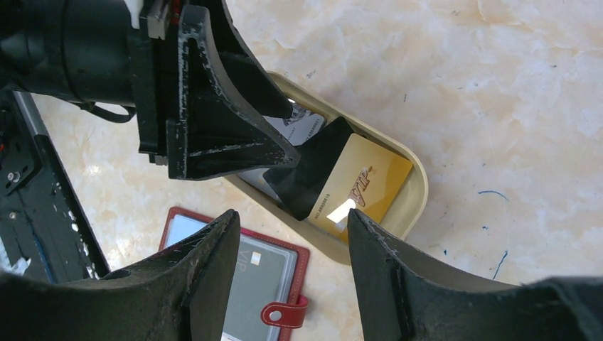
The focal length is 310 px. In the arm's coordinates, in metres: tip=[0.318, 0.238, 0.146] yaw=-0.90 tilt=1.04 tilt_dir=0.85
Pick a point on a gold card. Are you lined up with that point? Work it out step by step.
Gold card: pixel (371, 170)
Where the gripper would land, going straight down: (335, 216)
Error right in the image: about 0.031 m
Error up in the image: about 0.036 m
Image right, in the arm's axes = (cos(yaw), sin(yaw)) = (cos(-0.90), sin(-0.90)) = (0.622, -0.783)
Image up, in the arm's axes = (-sin(yaw), cos(yaw)) = (0.783, 0.622)
Move = error right * image right + error up * image up = 0.031 * (0.622, -0.783) + 0.036 * (0.783, 0.622) = (0.047, -0.002) m
Goal = tip + move = (0.318, 0.238) + (0.047, -0.002) = (0.365, 0.236) m
Length of the move = sqrt(0.047^2 + (-0.002)^2) = 0.047 m
Lined up (within 0.02 m)? 0.047 >= 0.02, so no
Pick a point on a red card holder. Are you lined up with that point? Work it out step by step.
Red card holder: pixel (283, 315)
Where the gripper would land, going straight down: (335, 216)
Error right in the image: about -0.043 m
Error up in the image: about -0.081 m
Image right, in the arm's axes = (cos(yaw), sin(yaw)) = (cos(-0.90), sin(-0.90)) = (0.622, -0.783)
Image up, in the arm's axes = (-sin(yaw), cos(yaw)) = (0.783, 0.622)
Move = error right * image right + error up * image up = -0.043 * (0.622, -0.783) + (-0.081) * (0.783, 0.622) = (-0.090, -0.017) m
Goal = tip + move = (0.318, 0.238) + (-0.090, -0.017) = (0.228, 0.221) m
Length of the move = sqrt((-0.090)^2 + (-0.017)^2) = 0.092 m
Lined up (within 0.02 m)? 0.092 >= 0.02, so no
